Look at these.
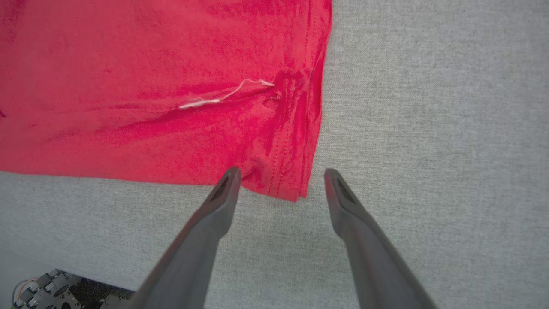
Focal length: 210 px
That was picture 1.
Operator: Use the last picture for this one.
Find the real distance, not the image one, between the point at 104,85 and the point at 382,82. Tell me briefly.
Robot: About 210mm, straight-line.
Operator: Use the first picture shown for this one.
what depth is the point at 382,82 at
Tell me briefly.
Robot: Close to 137mm.
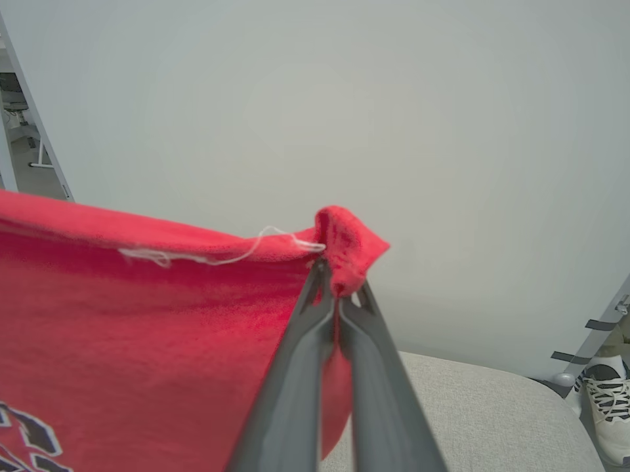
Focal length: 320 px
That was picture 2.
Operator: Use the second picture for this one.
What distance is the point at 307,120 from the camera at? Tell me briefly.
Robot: Roughly 518mm from the viewpoint.
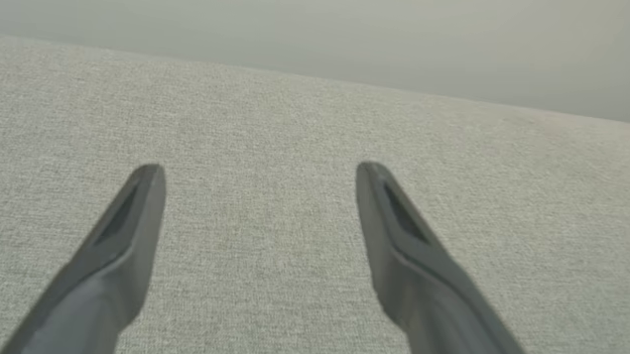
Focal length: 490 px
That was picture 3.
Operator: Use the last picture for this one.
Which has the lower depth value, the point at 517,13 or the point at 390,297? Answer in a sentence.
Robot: That would be the point at 390,297.
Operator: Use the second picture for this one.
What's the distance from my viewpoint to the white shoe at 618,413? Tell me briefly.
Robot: Roughly 702mm from the viewpoint.
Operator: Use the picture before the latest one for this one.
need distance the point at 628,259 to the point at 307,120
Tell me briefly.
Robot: Straight line: 535mm.
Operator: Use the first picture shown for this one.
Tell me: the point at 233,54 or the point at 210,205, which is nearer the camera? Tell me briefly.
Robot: Should be the point at 210,205.
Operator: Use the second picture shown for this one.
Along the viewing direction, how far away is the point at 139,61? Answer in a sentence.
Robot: I'd estimate 568mm.
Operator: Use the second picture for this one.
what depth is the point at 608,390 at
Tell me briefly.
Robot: 721mm.
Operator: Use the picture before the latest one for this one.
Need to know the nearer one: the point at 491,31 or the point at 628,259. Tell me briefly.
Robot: Going with the point at 491,31.
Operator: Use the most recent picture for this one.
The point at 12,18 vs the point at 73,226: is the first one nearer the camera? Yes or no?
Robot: No.
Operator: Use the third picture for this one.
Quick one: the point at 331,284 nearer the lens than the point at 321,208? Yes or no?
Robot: Yes.
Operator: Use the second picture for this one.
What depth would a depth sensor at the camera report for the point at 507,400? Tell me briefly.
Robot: Roughly 444mm.
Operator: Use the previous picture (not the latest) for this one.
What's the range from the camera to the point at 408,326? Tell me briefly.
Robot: Close to 664mm.
